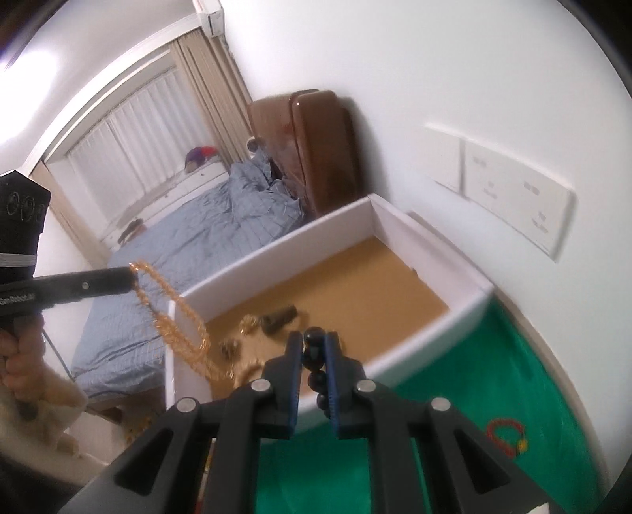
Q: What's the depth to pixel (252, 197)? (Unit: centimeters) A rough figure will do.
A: 124 centimeters
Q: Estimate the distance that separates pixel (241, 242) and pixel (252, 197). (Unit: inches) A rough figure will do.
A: 12 inches
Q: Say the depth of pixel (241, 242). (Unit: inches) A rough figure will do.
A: 44 inches
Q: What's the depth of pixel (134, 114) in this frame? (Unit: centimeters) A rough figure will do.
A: 219 centimeters
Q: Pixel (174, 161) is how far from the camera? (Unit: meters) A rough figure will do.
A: 2.93 meters
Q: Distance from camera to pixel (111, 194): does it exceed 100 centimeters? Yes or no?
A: yes
